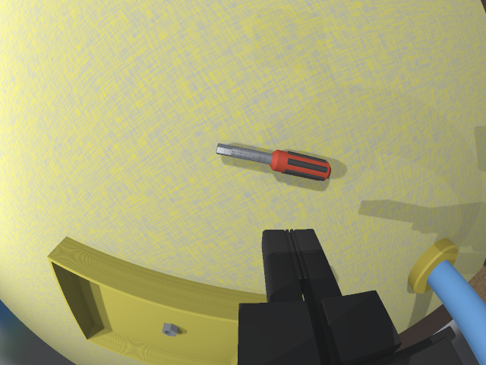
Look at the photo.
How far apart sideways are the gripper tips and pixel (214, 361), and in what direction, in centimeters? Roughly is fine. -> Left by 7 cm
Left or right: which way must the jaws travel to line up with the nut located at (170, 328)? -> Left
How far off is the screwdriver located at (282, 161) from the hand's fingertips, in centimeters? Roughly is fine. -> 5 cm
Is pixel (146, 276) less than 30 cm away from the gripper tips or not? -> Yes
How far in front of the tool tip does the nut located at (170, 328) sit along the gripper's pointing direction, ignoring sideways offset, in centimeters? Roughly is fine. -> 4 cm
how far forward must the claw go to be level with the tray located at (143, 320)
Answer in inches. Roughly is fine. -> 2 in
